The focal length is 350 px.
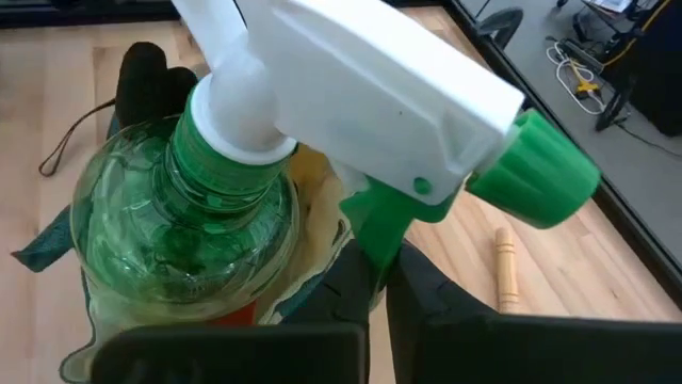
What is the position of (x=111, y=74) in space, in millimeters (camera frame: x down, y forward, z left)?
(-136, 389, 258)

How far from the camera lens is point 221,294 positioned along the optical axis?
0.488ft

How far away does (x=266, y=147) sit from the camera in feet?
0.353

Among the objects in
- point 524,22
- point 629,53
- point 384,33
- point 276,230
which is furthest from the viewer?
point 524,22

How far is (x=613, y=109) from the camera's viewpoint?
5.504 feet

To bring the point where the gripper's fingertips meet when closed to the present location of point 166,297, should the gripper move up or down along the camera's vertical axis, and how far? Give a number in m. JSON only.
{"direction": "down", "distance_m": 0.024}

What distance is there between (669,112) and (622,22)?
729 mm

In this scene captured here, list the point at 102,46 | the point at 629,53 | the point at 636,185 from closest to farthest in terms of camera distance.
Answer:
1. the point at 102,46
2. the point at 636,185
3. the point at 629,53

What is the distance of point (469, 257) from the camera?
350mm

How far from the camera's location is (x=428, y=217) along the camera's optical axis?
0.083 meters

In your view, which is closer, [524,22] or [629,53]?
[629,53]

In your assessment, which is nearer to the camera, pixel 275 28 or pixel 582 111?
pixel 275 28

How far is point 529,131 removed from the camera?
0.237 ft

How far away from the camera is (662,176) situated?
1.710 meters

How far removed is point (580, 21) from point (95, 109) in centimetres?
288.1

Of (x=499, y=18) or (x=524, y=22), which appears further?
(x=524, y=22)

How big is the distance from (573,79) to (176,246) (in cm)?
247.8

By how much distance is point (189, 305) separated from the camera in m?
0.145

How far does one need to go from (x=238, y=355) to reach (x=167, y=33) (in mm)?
504

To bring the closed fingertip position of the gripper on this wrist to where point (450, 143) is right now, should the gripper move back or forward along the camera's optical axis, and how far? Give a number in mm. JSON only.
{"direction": "back", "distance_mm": 36}

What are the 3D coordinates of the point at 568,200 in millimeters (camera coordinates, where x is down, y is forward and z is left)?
(1, 75, -51)

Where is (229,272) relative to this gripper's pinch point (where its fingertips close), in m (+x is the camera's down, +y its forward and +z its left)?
(0.015, 0.038, 0.057)

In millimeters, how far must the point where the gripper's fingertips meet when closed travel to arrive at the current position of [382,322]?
223

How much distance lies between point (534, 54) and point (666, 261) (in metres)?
2.115

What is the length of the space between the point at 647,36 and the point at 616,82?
0.276m

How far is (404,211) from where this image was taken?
0.283ft

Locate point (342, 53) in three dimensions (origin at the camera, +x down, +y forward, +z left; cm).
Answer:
(-3.0, 7.4, -0.1)
